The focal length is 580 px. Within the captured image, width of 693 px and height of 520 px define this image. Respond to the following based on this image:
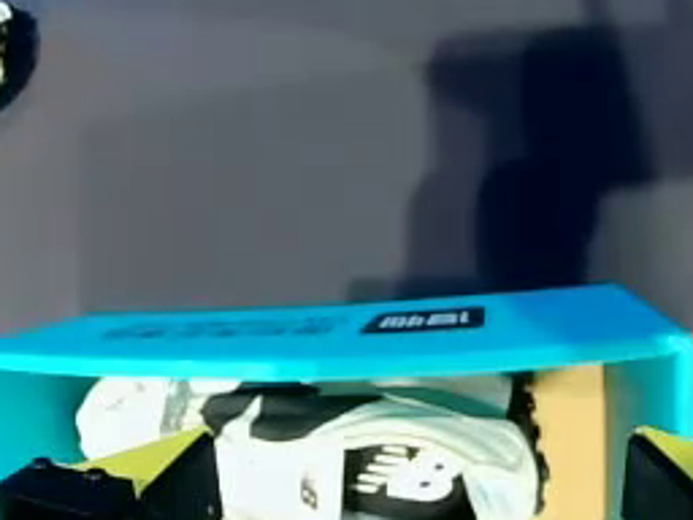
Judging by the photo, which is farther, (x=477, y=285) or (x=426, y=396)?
(x=477, y=285)

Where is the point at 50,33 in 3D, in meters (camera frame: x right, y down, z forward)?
(-0.250, -0.178, 0.400)

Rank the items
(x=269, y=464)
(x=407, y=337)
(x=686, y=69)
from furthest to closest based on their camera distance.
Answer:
1. (x=686, y=69)
2. (x=269, y=464)
3. (x=407, y=337)

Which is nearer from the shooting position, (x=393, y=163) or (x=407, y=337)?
(x=407, y=337)

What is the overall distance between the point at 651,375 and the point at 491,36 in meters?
0.215

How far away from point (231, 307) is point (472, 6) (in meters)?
0.245

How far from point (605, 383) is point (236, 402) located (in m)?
0.214

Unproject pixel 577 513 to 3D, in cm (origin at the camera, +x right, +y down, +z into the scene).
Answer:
(14.3, 16.7, 32.3)

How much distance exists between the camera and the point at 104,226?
0.395m

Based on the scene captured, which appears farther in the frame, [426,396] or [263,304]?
[263,304]

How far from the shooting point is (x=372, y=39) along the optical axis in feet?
1.102

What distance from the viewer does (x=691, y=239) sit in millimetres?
297

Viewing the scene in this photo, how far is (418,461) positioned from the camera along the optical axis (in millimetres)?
301

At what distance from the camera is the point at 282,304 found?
36.2 centimetres

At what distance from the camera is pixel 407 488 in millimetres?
300

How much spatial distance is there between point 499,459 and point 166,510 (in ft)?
0.661

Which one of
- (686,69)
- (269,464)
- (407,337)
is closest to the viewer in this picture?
(407,337)

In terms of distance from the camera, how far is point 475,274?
1.087ft

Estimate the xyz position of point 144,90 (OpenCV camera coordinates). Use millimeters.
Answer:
(-147, -117, 379)

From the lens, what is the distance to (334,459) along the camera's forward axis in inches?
10.19

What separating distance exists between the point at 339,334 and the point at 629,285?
17.7 centimetres

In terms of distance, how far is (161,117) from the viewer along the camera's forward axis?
376 millimetres

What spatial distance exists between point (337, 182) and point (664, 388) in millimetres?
223
